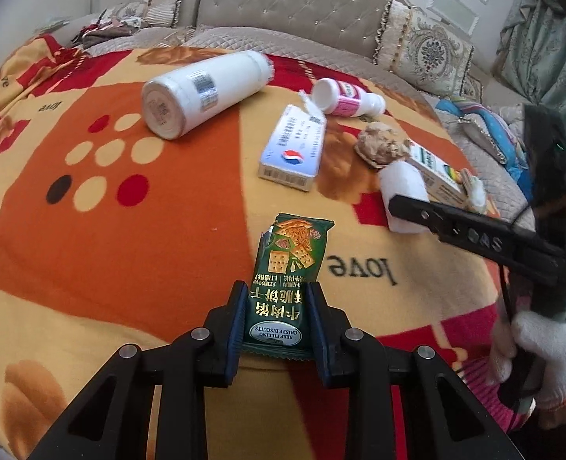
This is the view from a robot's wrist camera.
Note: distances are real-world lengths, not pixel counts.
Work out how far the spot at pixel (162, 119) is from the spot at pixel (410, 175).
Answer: 8.9 inches
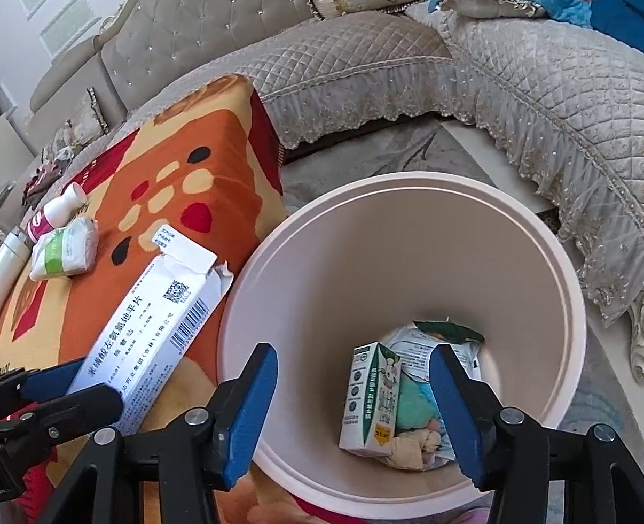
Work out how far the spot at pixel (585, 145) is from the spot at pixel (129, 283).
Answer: 25.0 inches
